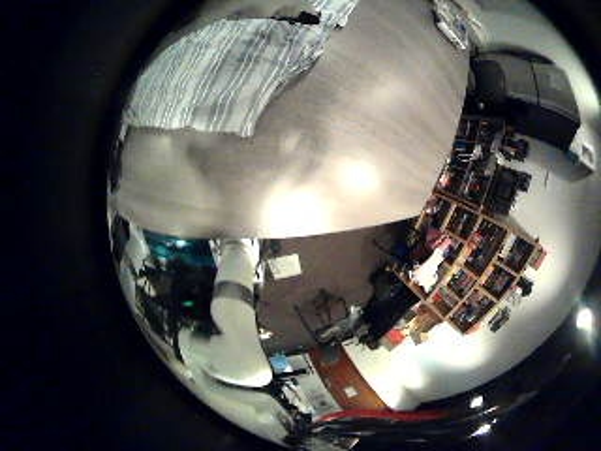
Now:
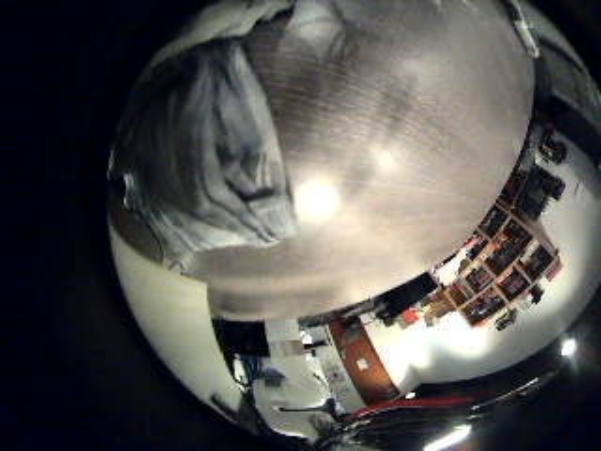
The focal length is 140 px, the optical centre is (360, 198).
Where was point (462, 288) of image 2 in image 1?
[446, 297]
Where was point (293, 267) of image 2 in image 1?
[273, 125]
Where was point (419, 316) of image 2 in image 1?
[405, 334]
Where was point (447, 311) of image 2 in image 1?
[434, 323]
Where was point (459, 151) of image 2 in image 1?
[374, 84]
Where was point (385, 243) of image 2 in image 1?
[334, 131]
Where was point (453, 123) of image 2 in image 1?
[365, 69]
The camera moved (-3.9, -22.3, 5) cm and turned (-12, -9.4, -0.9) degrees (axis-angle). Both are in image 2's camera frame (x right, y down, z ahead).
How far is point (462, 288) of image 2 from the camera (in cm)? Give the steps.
In image 1: (446, 297)
Lens distortion: too large to triangulate
Estimated depth ≈ 165.6 cm
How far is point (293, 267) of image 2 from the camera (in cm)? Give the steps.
In image 1: (273, 125)
Lens distortion: too large to triangulate
Estimated depth ≈ 12.4 cm
